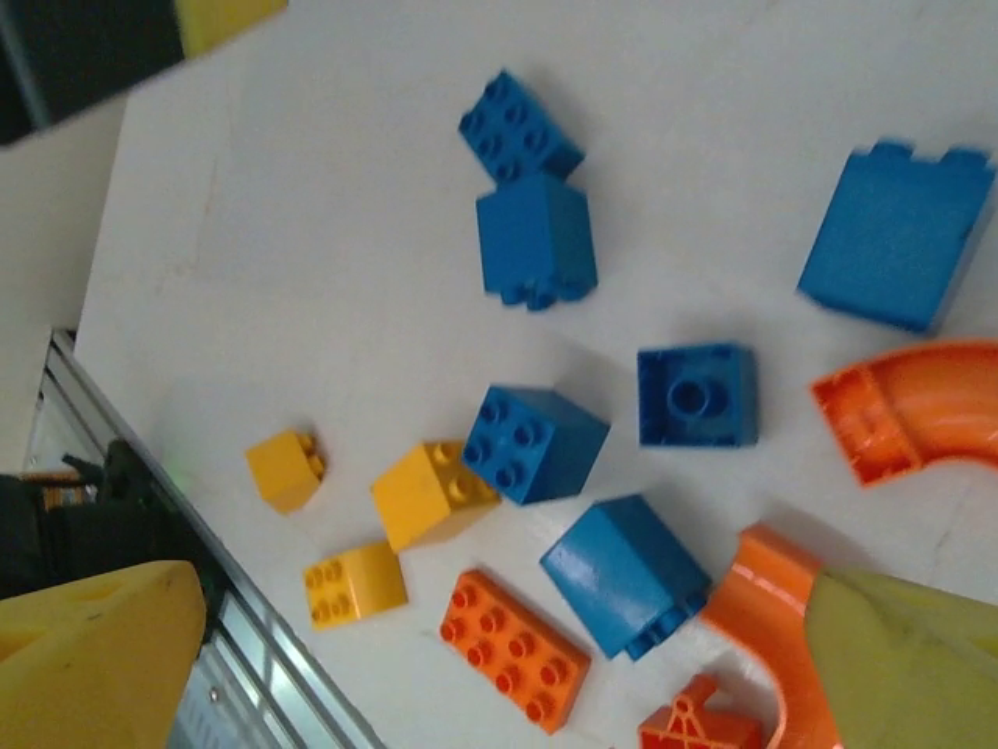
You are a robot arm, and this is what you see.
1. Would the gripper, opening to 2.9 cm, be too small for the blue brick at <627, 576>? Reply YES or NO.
YES
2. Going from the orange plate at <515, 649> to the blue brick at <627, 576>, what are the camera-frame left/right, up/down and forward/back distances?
3.3 cm to the right; 4.5 cm up; 4.9 cm back
